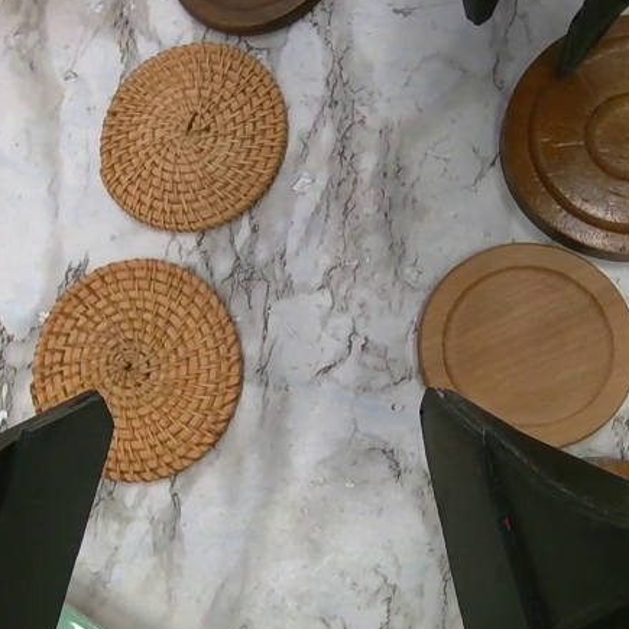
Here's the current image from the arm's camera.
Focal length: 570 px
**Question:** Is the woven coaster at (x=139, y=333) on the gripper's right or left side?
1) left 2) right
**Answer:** 1) left

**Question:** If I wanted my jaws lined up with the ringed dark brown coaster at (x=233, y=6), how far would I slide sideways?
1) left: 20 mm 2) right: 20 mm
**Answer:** 1) left: 20 mm

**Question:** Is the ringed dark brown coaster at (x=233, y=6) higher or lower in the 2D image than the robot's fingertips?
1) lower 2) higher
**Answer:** 2) higher

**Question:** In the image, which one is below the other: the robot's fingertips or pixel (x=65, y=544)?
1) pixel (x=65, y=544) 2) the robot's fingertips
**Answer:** 1) pixel (x=65, y=544)

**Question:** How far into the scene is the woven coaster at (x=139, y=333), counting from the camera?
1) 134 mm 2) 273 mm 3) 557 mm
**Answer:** 2) 273 mm

